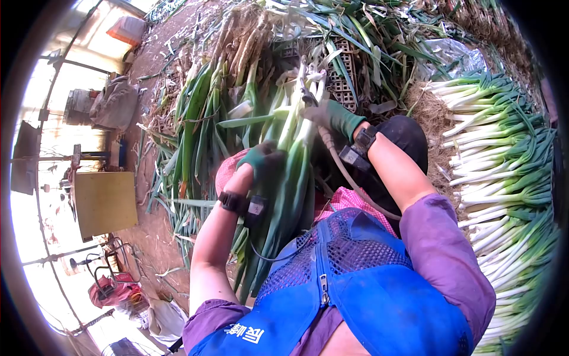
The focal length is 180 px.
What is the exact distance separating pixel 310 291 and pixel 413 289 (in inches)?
5.21

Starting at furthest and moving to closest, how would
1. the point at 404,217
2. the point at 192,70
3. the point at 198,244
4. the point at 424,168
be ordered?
the point at 192,70, the point at 424,168, the point at 198,244, the point at 404,217

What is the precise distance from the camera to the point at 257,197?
36.4 centimetres

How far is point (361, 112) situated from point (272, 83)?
45.0 centimetres

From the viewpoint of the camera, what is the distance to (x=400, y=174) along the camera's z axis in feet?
0.931

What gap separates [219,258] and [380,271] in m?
0.292

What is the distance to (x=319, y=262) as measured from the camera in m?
0.239

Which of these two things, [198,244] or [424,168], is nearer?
[198,244]

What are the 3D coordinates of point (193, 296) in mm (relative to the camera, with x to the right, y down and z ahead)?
(-160, 191, 233)

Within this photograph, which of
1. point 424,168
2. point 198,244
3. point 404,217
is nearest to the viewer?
point 404,217

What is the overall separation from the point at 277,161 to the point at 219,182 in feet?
0.579

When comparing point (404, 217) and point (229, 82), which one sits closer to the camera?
point (404, 217)

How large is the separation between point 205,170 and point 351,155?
0.539 meters

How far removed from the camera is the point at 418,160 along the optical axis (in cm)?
34.2

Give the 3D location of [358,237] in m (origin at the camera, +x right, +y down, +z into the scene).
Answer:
(0.114, 0.088, 0.272)

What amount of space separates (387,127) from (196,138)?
23.71 inches

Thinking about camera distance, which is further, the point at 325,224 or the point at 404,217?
the point at 325,224

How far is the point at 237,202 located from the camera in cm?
35.2

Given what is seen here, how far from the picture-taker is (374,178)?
367 millimetres

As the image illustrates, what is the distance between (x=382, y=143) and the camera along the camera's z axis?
314 millimetres

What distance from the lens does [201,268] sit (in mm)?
283

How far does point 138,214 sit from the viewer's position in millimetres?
1332

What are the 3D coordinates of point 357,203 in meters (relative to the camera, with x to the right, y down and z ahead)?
(0.178, 0.054, 0.445)
